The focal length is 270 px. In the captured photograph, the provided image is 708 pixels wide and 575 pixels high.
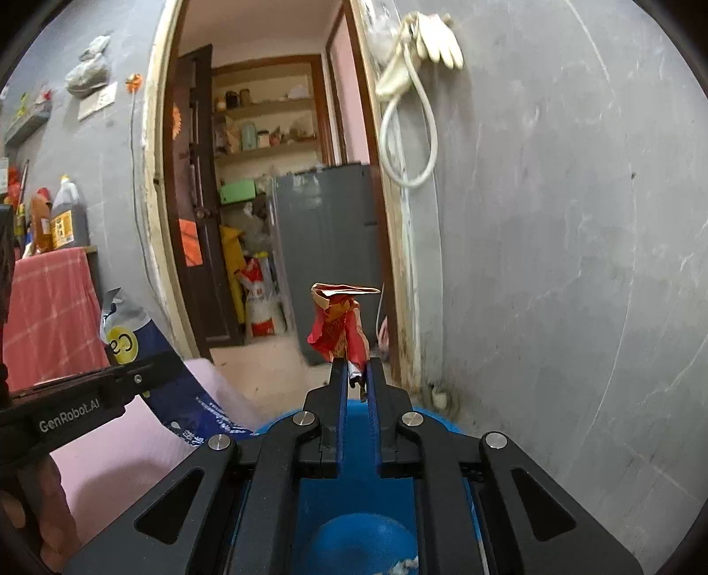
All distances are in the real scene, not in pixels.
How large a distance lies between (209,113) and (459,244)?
5.203ft

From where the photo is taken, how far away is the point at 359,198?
3.641 feet

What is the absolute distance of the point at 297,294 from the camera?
1123 mm

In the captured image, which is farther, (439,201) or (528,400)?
(439,201)

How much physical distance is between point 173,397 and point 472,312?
730 mm

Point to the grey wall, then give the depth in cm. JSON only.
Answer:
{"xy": [552, 265], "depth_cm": 41.5}

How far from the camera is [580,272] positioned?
352 millimetres

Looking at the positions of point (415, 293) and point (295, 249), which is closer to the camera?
point (415, 293)

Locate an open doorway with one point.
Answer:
[265,176]

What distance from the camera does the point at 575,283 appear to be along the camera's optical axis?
1.208ft

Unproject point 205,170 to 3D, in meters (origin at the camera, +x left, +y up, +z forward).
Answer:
(0.834, 0.719, 1.278)

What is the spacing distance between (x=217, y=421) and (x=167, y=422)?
36 mm

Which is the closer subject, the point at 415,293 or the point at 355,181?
the point at 415,293

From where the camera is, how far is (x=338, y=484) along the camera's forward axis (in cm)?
36.4

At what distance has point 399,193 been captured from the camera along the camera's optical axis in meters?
0.757

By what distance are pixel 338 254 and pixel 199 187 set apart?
915mm

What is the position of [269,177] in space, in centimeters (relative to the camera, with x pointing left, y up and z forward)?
(58.4, 84.1, 175.1)

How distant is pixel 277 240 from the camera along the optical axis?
44.96 inches

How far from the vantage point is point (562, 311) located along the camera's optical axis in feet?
1.337
